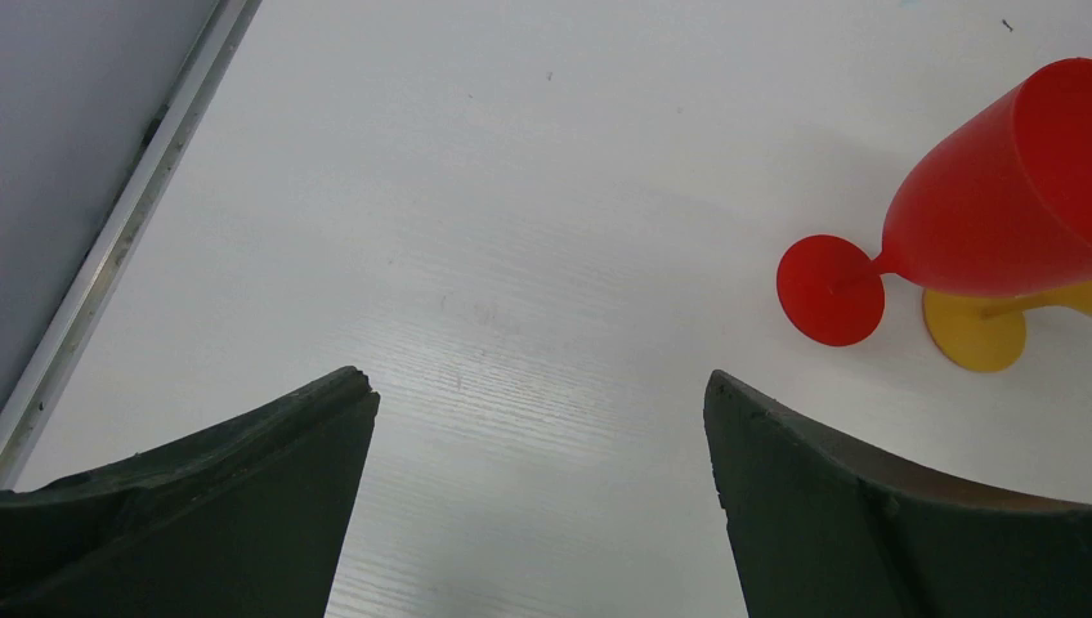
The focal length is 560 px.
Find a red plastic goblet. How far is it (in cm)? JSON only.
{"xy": [988, 225], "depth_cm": 21.1}
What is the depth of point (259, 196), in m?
0.338
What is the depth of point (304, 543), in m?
0.110
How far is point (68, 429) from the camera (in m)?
0.294
